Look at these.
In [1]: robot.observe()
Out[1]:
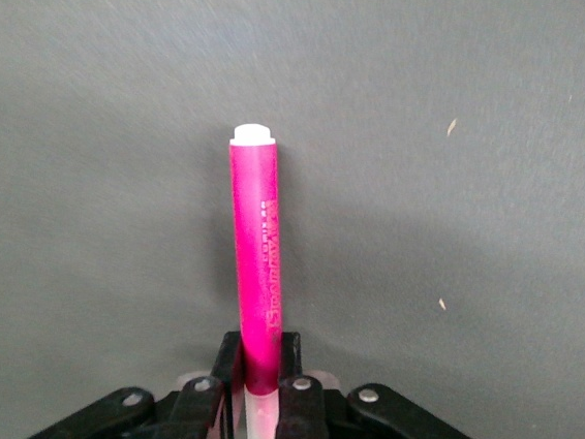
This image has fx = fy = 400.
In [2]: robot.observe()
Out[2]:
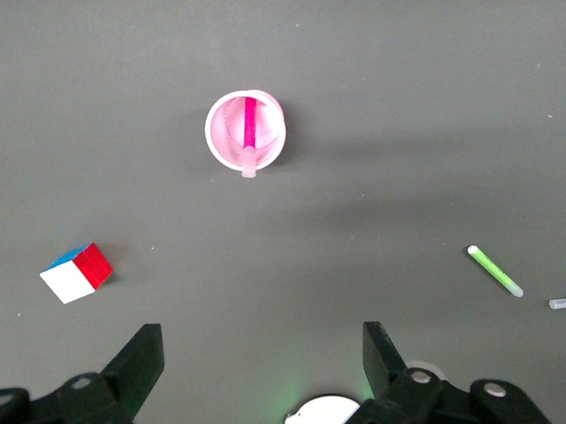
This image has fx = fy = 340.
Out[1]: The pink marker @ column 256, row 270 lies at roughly 132 millimetres from the camera.
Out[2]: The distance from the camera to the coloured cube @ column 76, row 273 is 507 millimetres.
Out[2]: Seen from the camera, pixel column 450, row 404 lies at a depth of 99 millimetres.
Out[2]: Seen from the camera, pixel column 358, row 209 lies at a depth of 525 millimetres.
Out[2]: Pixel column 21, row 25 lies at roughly 435 millimetres from the camera.
